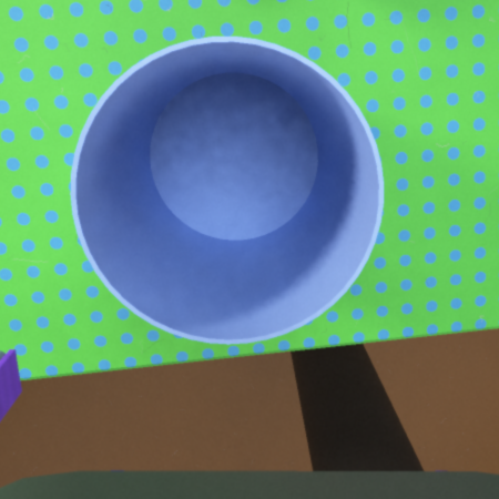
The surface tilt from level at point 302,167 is 0°.
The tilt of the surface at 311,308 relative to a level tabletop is 89°.
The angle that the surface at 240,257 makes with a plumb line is 4°.
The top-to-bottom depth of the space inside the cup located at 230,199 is 3.5 inches.
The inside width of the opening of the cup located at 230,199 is 2.8 inches.
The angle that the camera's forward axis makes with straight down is 15°.
